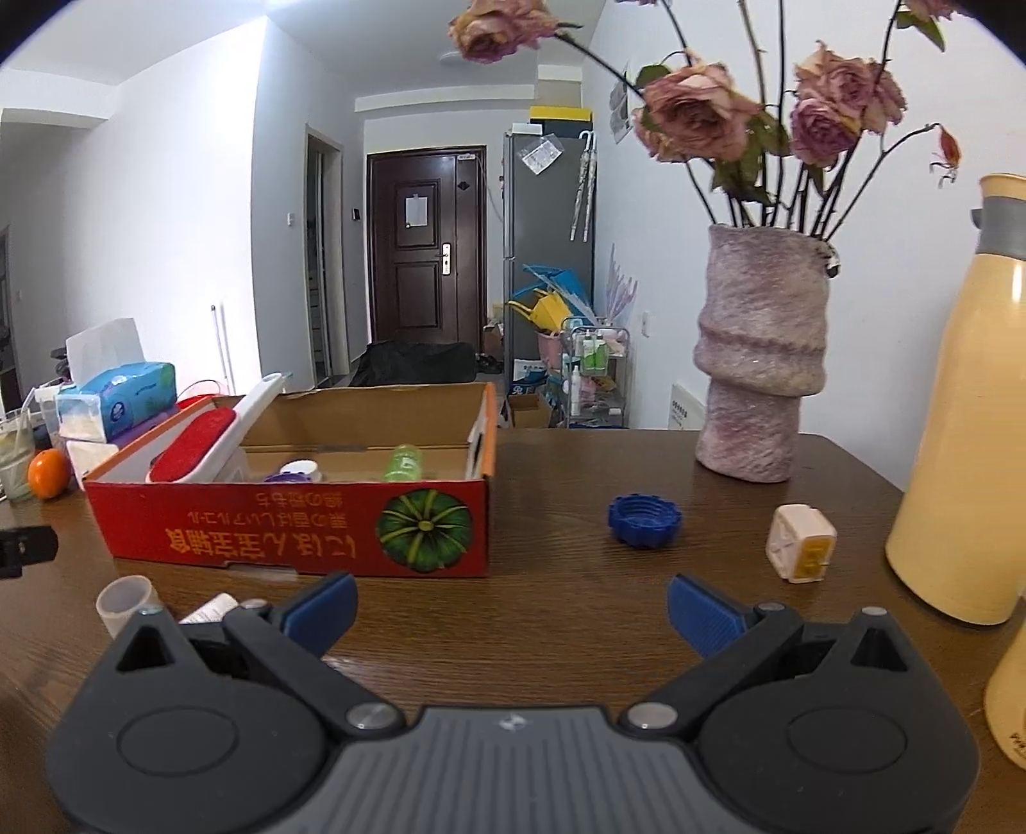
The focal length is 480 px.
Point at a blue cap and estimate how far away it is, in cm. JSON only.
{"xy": [639, 519], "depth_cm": 34.6}
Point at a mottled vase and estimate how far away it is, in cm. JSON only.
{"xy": [760, 348], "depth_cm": 37.4}
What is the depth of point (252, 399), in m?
0.419
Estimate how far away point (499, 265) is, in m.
4.405
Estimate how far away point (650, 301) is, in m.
1.656
